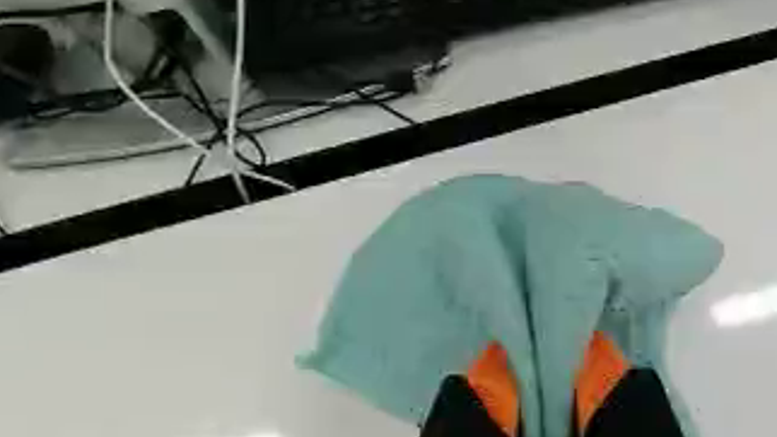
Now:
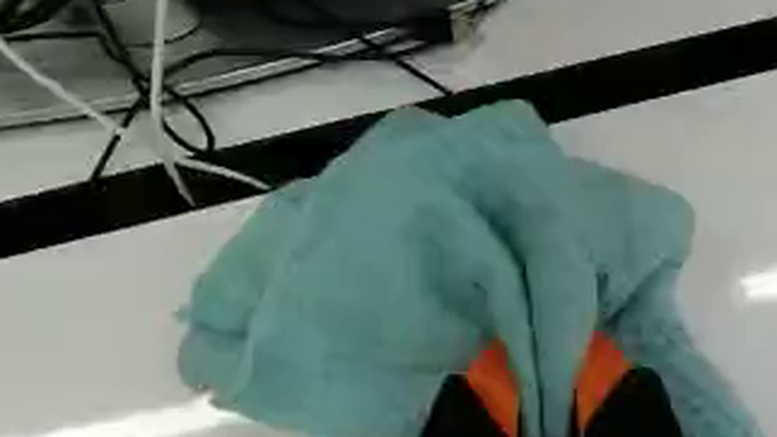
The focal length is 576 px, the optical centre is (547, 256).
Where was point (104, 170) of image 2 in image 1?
[193, 179]
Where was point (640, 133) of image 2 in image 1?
[537, 142]
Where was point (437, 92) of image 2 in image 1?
[407, 123]
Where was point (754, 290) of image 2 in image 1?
hidden
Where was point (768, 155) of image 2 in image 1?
[615, 151]
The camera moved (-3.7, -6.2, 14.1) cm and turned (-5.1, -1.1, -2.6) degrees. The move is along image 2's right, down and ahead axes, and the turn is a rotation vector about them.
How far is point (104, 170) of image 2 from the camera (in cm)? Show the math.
Same point in image 1: (193, 179)
Lens distortion: small
With the camera's turn undone = (193, 179) rotated by (5.1, 1.1, 2.6) degrees = (207, 111)
Parallax in x = 207 − 104 = 103 px
Pixels from centre = 207 − 547 = -340 px
Depth = (focal length × move right − pixels from centre × move ahead) / parallax = (576 × (-3.7) − (-340) × 14.1) / 103 = (-2131.2 − (-4794)) / 103 = 2662.8 / 103 = 25.9 cm
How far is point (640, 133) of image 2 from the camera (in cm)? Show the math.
Same point in image 1: (537, 142)
Lens distortion: small
With the camera's turn undone = (537, 142) rotated by (5.1, 1.1, 2.6) degrees = (554, 88)
Parallax in x = 554 − 640 = -86 px
Pixels from centre = 554 − 547 = 7 px
Depth = (focal length × move right − pixels from centre × move ahead) / parallax = (576 × (-3.7) − 7 × 14.1) / (-86) = (-2131.2 − 98.7) / (-86) = -2229.9 / (-86) = 25.9 cm
